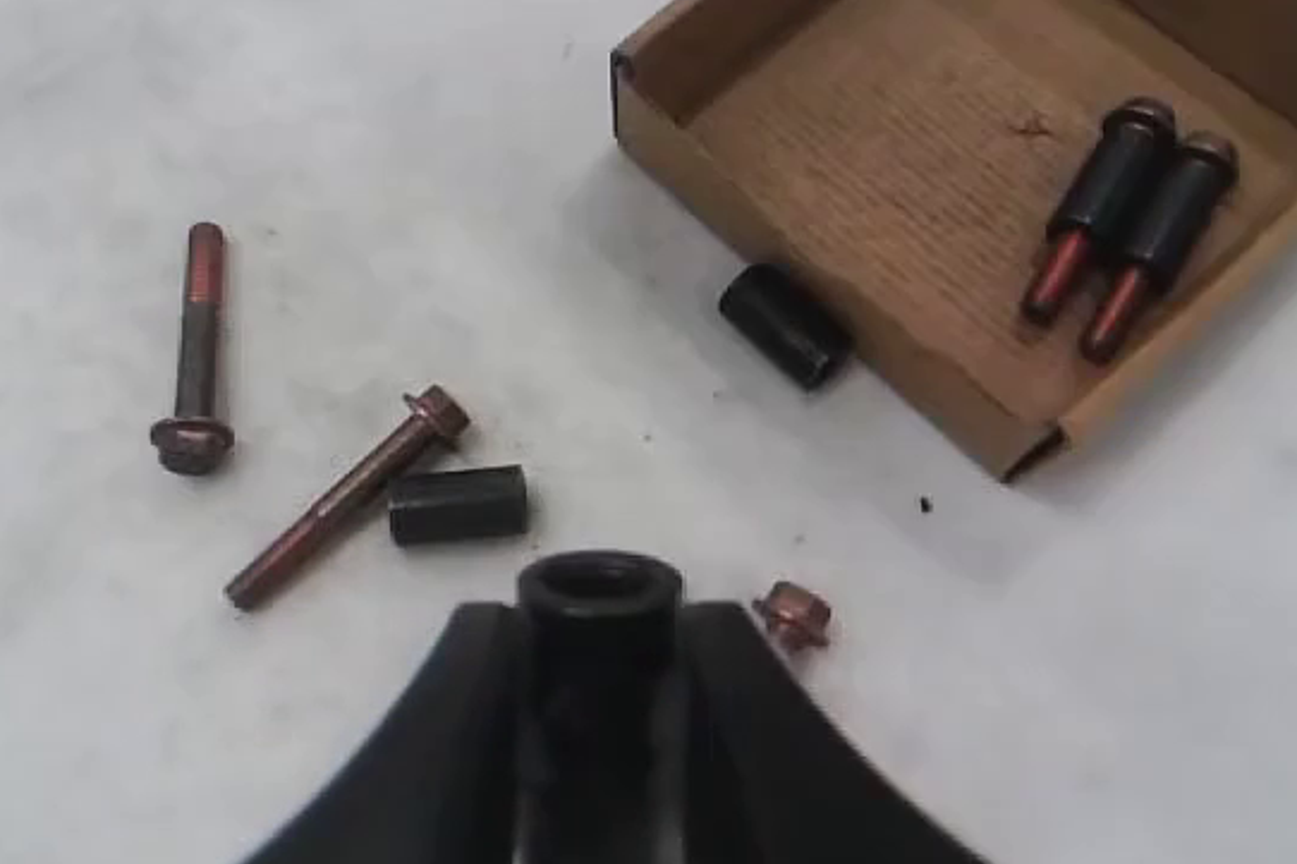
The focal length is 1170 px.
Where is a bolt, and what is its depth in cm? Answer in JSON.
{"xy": [341, 496], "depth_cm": 30.0}
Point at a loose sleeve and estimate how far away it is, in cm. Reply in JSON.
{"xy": [458, 506], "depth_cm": 28.9}
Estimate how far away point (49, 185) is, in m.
0.346
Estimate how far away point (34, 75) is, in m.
0.361
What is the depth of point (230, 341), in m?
0.325
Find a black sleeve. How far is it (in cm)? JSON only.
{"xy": [599, 762], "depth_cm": 10.7}
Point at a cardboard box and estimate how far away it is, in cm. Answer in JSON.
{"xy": [886, 108], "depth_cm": 34.8}
